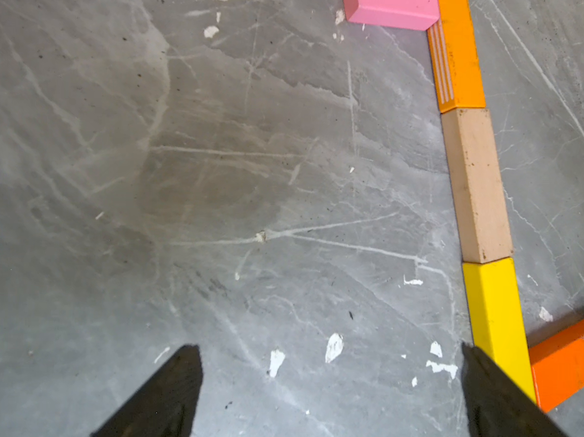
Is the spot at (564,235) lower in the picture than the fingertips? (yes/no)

no

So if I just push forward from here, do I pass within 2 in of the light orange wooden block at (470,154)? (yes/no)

no

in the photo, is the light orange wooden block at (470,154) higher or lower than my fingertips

higher

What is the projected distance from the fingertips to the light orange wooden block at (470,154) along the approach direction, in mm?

124 mm

